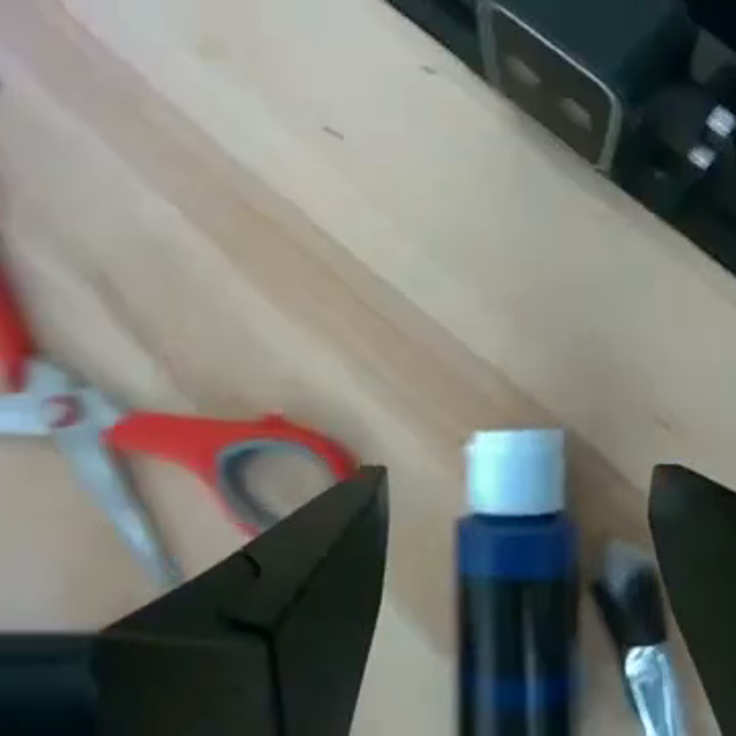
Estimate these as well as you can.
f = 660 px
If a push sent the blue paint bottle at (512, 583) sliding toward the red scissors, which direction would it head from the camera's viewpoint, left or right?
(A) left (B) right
(A) left

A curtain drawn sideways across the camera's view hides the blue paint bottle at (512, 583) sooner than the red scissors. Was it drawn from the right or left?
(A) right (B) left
(A) right

